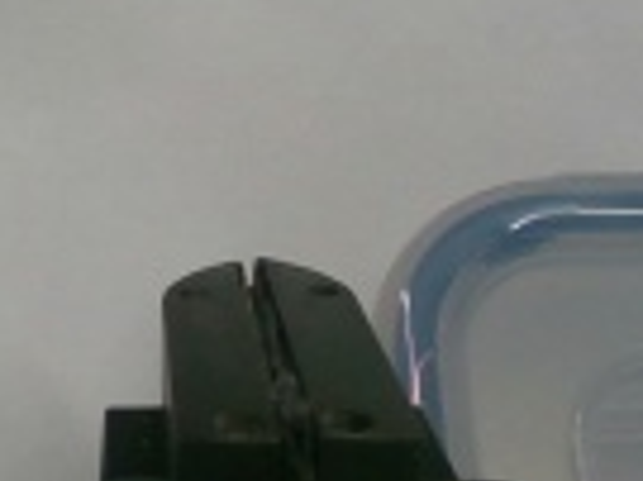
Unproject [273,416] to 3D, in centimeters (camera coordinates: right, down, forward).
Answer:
(-0.4, 1.4, 8.2)

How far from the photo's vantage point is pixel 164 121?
6.83 inches

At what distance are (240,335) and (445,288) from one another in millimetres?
72

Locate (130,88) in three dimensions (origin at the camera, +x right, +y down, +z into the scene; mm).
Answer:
(-33, -26, 176)

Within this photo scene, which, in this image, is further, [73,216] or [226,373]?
[73,216]

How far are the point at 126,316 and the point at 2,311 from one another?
0.76 inches

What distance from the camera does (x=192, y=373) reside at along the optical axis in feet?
0.285

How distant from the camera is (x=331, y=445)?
7.8 centimetres

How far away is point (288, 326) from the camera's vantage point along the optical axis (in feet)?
0.311

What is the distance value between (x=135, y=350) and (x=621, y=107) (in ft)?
0.298

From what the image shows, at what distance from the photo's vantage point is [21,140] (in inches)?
6.67

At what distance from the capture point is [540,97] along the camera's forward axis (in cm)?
18.2

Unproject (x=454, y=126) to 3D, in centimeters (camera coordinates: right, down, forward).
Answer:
(2.1, -1.9, 17.8)

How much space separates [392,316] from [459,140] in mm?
37

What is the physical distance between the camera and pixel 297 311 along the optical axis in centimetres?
9.9

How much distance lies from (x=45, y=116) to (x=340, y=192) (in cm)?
5.1

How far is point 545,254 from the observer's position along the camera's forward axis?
17.0 cm

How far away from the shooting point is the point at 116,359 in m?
0.152

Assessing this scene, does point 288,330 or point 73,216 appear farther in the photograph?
point 73,216

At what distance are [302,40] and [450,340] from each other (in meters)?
0.060
